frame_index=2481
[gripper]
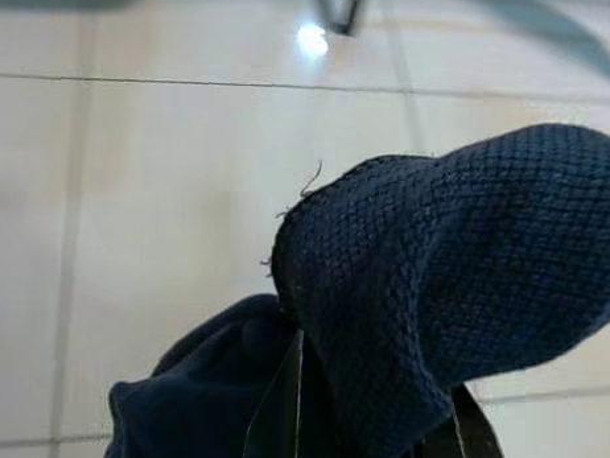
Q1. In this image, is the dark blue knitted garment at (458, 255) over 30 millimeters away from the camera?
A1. Yes

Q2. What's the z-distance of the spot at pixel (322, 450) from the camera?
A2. Somewhere near 65 millimeters.

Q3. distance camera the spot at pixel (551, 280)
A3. 60 millimeters or so.

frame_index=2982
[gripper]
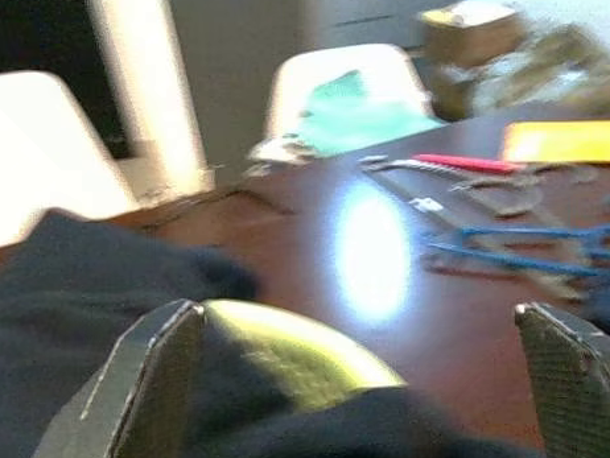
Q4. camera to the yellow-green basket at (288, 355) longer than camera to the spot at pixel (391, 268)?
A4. No

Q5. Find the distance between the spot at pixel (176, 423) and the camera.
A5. 91 millimeters or so.

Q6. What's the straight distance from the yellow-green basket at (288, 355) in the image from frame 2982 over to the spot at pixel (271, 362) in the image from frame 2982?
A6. That's roughly 10 millimeters.

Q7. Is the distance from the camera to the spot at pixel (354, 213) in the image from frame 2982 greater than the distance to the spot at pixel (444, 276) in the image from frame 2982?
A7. Yes

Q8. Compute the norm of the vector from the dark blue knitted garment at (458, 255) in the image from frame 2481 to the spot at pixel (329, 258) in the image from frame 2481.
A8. Best guess: 18 millimeters.

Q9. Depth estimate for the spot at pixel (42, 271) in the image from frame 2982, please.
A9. Looks like 284 millimeters.

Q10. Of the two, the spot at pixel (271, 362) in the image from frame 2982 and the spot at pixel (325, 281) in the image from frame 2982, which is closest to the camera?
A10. Looks like the spot at pixel (271, 362) in the image from frame 2982.

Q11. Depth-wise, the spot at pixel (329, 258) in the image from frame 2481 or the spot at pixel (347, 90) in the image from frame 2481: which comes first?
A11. That would be the spot at pixel (329, 258) in the image from frame 2481.

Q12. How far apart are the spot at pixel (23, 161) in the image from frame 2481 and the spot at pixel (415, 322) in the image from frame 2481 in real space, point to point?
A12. Best guess: 938 millimeters.

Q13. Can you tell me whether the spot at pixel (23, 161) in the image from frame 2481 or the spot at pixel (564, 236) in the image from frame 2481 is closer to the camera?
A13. The nearer one is the spot at pixel (564, 236) in the image from frame 2481.

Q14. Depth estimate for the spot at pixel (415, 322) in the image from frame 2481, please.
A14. That's 62 millimeters.

